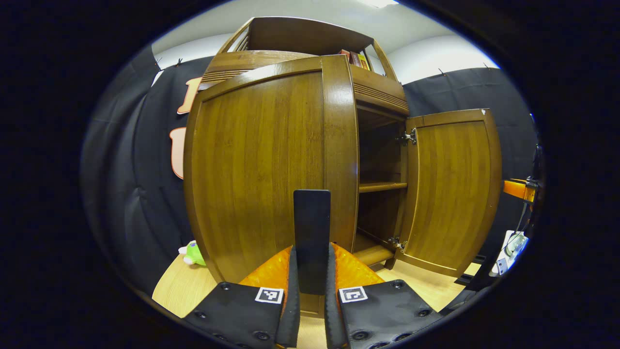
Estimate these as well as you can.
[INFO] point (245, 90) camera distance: 0.169 m.
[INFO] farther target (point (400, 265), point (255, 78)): Point (400, 265).
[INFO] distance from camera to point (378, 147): 0.519 m.
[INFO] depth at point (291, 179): 0.164 m.
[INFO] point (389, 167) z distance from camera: 0.476 m.
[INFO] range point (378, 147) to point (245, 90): 0.488 m.
